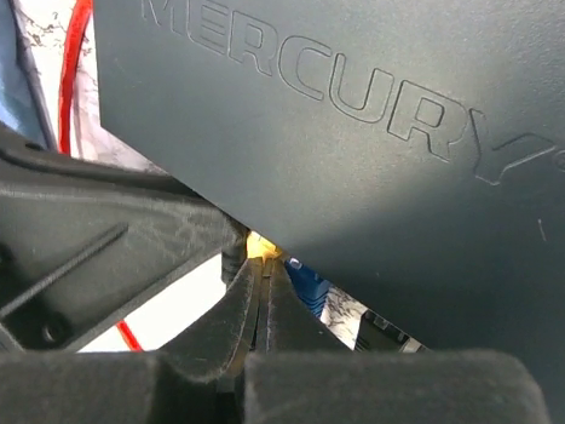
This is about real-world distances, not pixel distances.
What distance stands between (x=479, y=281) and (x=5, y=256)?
0.473 ft

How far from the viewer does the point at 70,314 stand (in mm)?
161

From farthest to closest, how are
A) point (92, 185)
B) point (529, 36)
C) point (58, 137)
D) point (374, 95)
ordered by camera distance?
point (58, 137), point (92, 185), point (374, 95), point (529, 36)

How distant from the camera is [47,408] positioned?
3.2 cm

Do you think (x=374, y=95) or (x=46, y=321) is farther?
(x=46, y=321)

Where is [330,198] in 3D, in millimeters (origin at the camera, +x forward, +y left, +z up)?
(107, -11, 3)

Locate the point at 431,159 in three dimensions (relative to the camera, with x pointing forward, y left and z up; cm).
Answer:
(8.7, -2.7, 1.0)

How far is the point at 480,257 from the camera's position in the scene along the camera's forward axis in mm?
88

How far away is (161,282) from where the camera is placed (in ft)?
0.502

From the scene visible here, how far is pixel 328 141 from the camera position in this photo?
101mm

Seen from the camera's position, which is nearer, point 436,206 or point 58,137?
point 436,206

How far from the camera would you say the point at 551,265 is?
8.0cm

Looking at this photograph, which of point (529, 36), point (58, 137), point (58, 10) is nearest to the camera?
point (529, 36)

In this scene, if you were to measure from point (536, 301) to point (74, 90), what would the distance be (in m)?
0.207

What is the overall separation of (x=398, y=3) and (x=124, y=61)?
3.49 inches

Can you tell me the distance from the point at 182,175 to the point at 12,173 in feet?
0.176

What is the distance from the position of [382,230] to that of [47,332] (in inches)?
4.68

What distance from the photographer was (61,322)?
161 millimetres

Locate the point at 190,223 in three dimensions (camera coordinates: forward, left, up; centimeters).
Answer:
(14.8, 2.9, -0.3)

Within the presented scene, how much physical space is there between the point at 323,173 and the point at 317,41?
2.8 cm

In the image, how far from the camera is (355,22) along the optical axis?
0.284ft

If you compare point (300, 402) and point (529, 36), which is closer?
point (300, 402)

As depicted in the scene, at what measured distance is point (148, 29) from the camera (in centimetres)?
12.6
